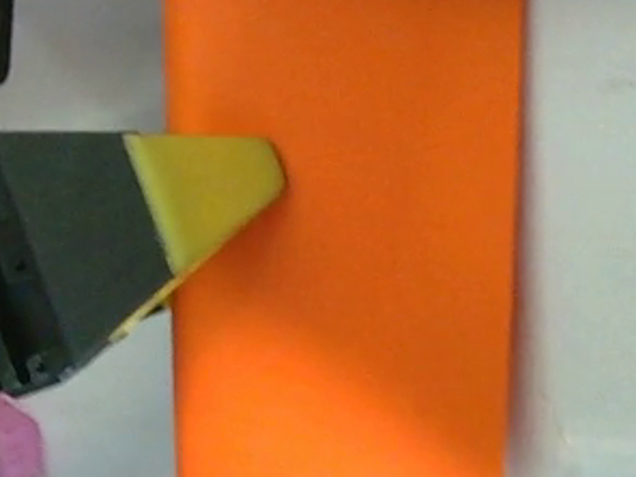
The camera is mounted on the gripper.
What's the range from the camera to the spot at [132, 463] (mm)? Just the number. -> 400
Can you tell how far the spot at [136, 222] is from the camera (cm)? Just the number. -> 19.7
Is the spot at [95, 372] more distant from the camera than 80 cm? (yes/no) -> No.
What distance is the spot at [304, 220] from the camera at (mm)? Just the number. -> 221
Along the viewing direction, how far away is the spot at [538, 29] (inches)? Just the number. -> 8.1
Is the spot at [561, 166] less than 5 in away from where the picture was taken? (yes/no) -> No.
